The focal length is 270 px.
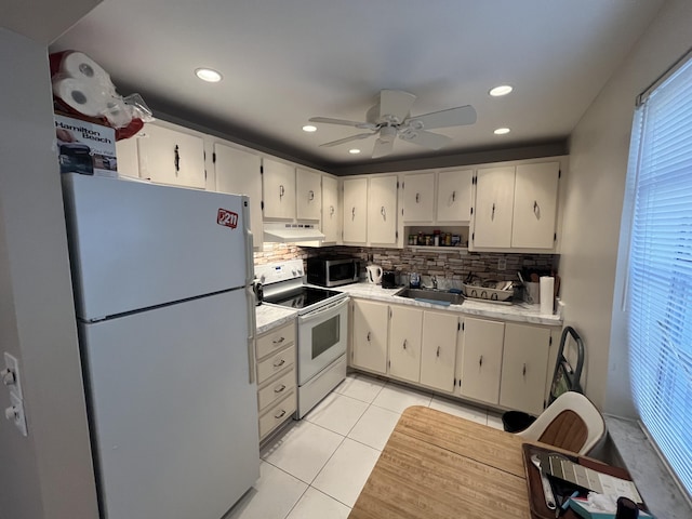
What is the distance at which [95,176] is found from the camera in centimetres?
93

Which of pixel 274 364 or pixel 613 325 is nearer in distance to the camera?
pixel 613 325

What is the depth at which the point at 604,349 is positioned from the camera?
1317 mm

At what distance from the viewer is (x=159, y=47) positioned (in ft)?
4.15

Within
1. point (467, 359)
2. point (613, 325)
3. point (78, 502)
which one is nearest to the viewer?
point (78, 502)

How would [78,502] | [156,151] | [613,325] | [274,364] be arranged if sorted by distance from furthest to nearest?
[274,364] → [156,151] → [613,325] → [78,502]

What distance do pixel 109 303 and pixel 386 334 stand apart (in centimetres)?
231

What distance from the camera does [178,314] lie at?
1210 mm

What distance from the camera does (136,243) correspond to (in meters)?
1.04

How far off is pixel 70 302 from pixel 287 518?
1.57m

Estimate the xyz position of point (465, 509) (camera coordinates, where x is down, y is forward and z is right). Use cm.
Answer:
(79, 86, 38)

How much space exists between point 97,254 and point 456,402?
291 centimetres

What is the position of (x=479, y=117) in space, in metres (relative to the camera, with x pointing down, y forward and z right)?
(-1.06, 2.03, 0.99)

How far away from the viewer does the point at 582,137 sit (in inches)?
76.5

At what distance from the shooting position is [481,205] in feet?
8.61

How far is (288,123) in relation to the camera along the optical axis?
218cm

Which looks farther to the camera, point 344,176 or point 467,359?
point 344,176

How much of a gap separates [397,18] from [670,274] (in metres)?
1.40

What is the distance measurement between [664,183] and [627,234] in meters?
0.27

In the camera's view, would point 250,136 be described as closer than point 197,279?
No

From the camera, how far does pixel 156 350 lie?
1.13m

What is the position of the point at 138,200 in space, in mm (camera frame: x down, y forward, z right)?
(-225, 1041, -790)

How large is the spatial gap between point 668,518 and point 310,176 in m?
2.95
